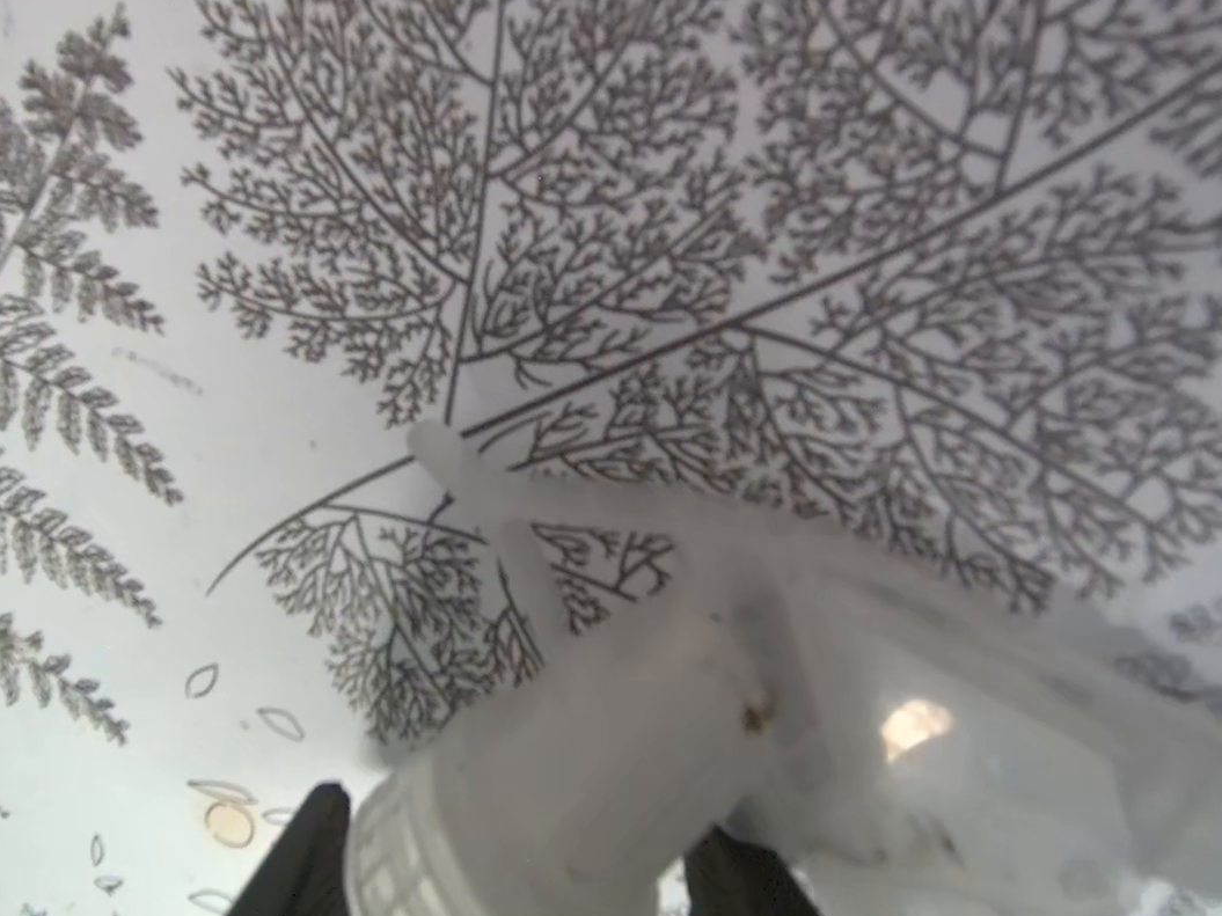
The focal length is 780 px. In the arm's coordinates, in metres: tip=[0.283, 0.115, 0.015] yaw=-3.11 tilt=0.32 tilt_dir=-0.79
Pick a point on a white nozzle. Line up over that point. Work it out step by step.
White nozzle: pixel (590, 766)
Spot straight below the gripper: (515, 826)
Error right in the picture ~ 0.010 m
Error up in the picture ~ 0.020 m
Picture right, in the arm's axes = (cos(yaw), sin(yaw)) = (cos(-3.11), sin(-3.11)) = (-1.000, -0.032)
Picture up, in the arm's axes = (-sin(yaw), cos(yaw)) = (0.032, -1.000)
Move = error right * picture right + error up * picture up = 0.010 * (-1.000, -0.032) + 0.020 * (0.032, -1.000) = (-0.009, -0.020) m
Goal = tip + move = (0.283, 0.115) + (-0.009, -0.020) = (0.274, 0.095) m
Length of the move = sqrt((-0.009)**2 + (-0.020)**2) = 0.022 m
Lined up to begin with (within 0.02 m)? 0.022 >= 0.02, so no
